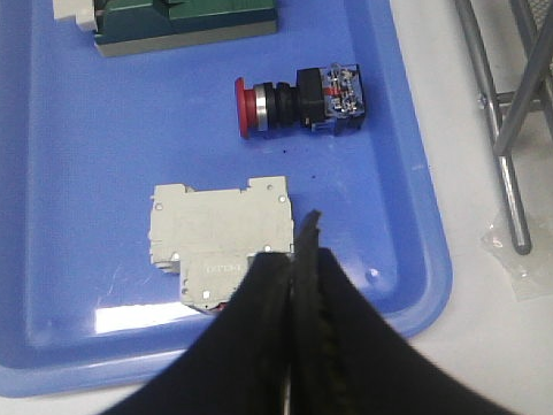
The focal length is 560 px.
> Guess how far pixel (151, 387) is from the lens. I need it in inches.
2.8 in.
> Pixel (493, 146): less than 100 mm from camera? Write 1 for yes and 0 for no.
0
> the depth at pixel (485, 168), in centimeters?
34.6 cm.
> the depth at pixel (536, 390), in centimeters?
31.2 cm.
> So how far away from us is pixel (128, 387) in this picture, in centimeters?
31.8 cm.
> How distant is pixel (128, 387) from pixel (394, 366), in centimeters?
27.1 cm.
